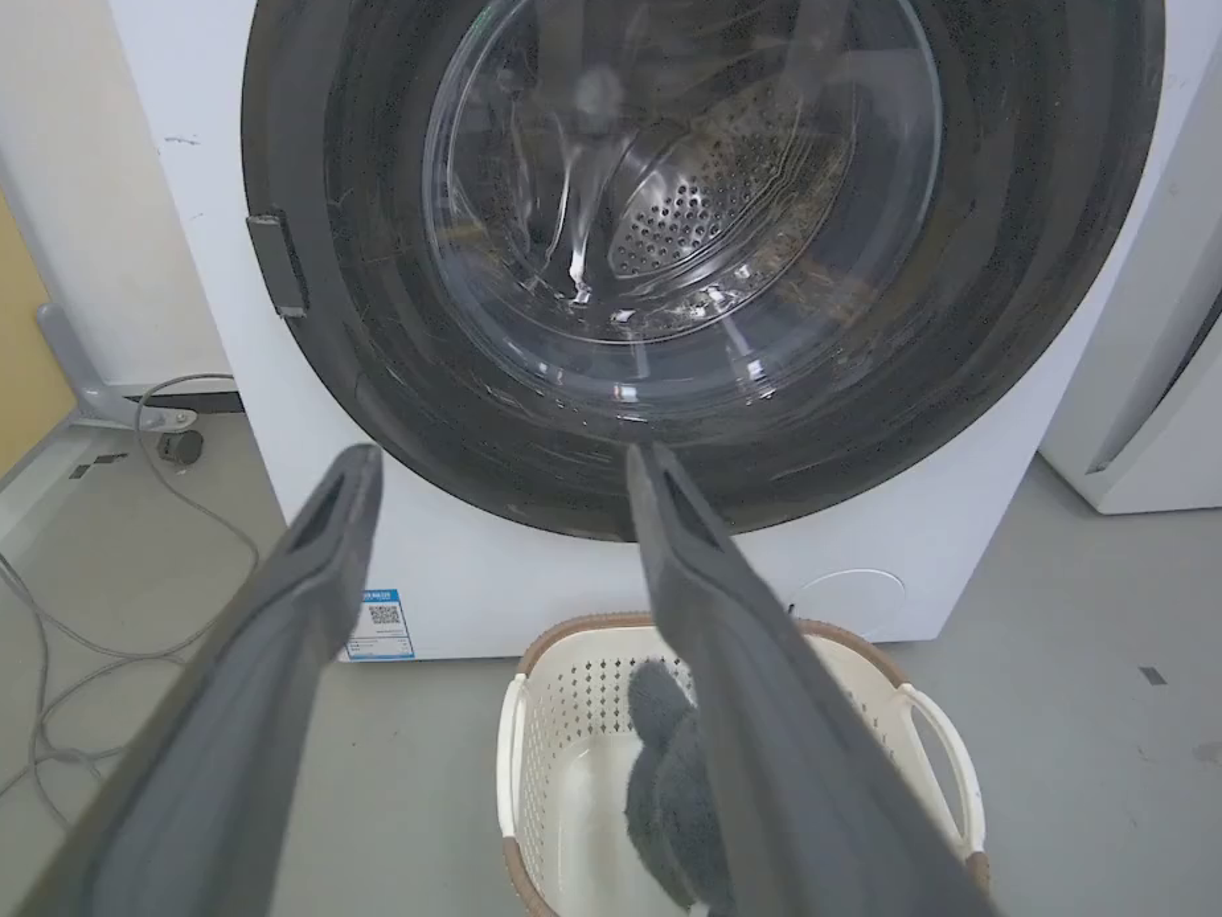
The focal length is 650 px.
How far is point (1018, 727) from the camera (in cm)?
58.5
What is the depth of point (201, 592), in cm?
80.4
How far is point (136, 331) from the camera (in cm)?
103.8
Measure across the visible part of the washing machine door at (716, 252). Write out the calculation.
Physical size ≈ 48.4 cm
Endpoints: (255, 252), (1106, 252)
Size in pixels = 1106 - 255 = 851 px
